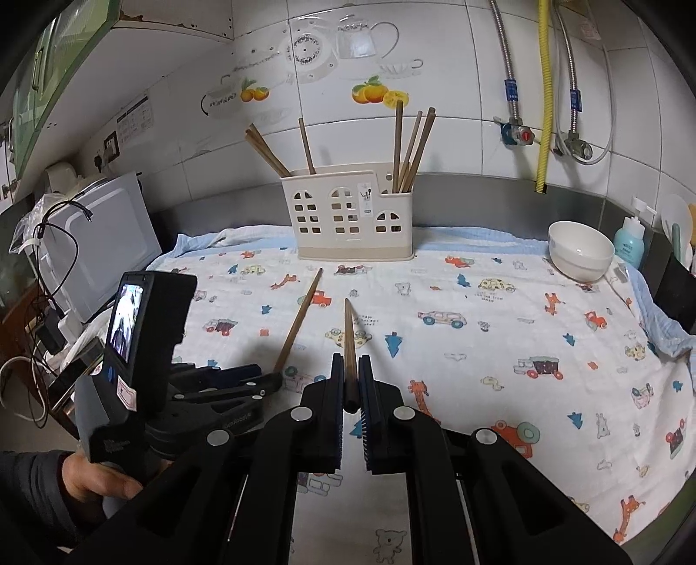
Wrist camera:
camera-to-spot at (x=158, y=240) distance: 0.63 metres
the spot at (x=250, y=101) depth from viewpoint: 0.41 metres
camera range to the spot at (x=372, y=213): 0.37 metres
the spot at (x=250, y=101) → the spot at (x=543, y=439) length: 0.68 metres
